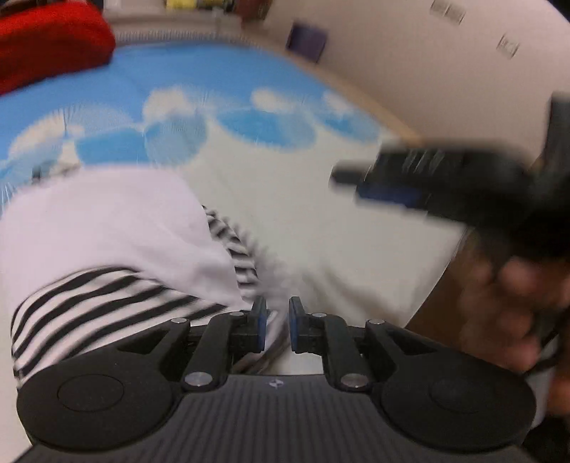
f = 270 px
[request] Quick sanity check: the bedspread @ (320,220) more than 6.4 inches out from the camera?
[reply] yep
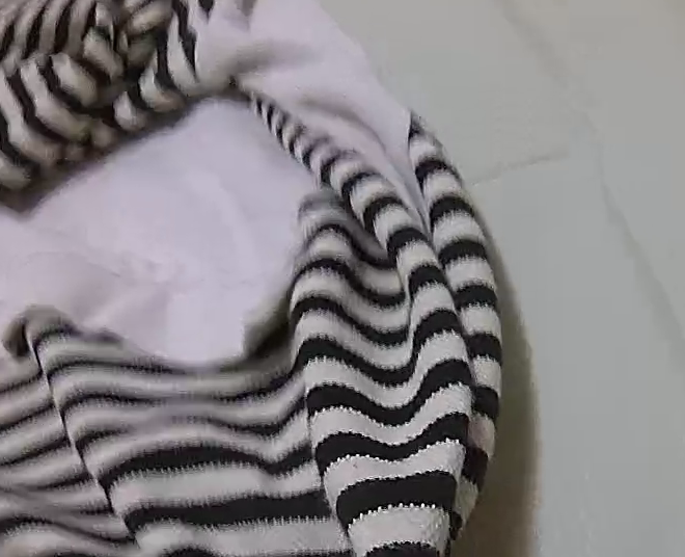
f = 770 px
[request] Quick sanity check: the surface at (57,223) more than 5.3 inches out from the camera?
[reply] yep
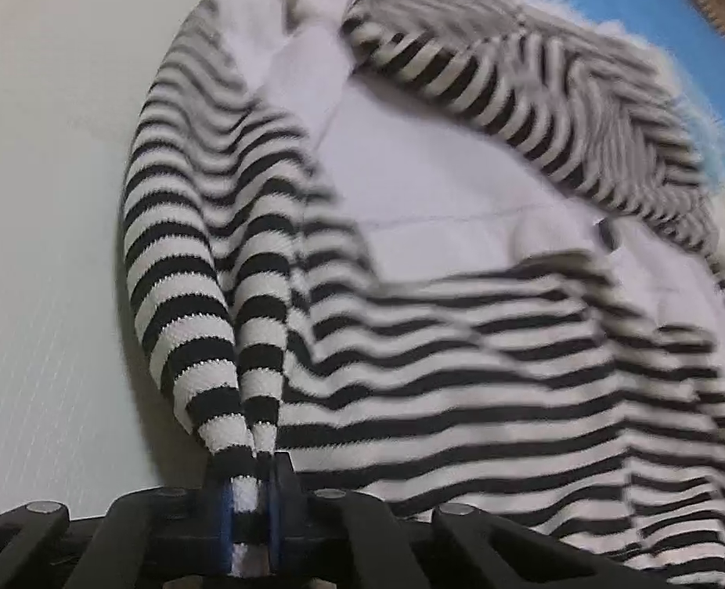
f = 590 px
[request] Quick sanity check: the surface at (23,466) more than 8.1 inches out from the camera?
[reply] nope
